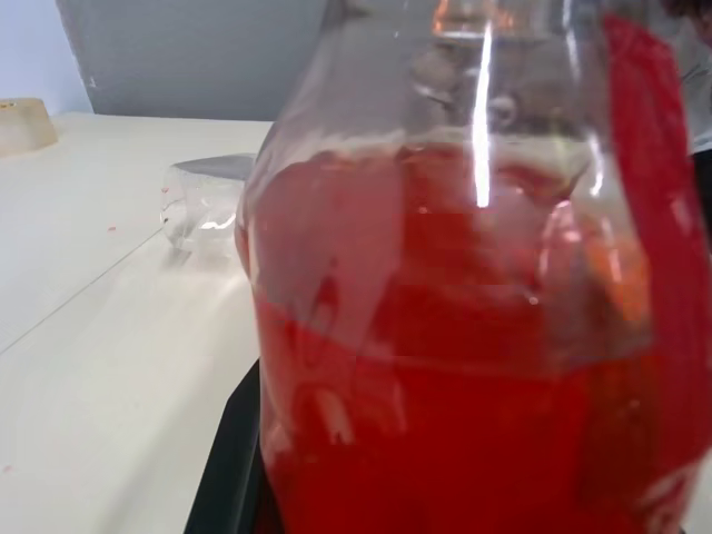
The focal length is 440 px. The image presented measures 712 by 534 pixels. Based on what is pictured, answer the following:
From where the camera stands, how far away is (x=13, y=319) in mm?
259

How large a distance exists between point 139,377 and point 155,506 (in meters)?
0.072

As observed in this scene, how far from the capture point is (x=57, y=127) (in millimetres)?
649

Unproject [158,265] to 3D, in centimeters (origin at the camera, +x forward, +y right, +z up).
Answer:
(30.0, -13.6, 0.3)

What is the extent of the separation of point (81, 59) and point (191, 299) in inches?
25.83

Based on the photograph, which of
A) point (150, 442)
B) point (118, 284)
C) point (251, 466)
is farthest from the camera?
point (118, 284)

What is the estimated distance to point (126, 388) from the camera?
0.211 metres

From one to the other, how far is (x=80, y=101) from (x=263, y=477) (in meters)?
0.862

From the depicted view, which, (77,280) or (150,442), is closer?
(150,442)

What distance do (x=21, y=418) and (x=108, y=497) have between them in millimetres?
69

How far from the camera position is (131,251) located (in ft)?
1.034

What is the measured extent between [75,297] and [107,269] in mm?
31

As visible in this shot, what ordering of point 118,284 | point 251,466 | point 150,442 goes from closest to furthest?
1. point 251,466
2. point 150,442
3. point 118,284

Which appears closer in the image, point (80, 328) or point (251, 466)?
point (251, 466)

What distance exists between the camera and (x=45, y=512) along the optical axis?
0.162 m

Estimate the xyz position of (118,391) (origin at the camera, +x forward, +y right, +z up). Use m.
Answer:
(0.210, -0.116, -0.059)

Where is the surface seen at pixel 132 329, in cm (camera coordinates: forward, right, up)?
(24.7, -12.7, -3.4)

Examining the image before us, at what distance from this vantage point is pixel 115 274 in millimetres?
294

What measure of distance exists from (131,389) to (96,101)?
70.8 centimetres

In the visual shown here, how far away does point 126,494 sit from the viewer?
0.167 metres

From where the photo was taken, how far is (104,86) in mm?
713

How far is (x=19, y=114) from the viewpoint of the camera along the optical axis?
0.513 m

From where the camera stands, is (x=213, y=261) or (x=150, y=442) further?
(x=213, y=261)
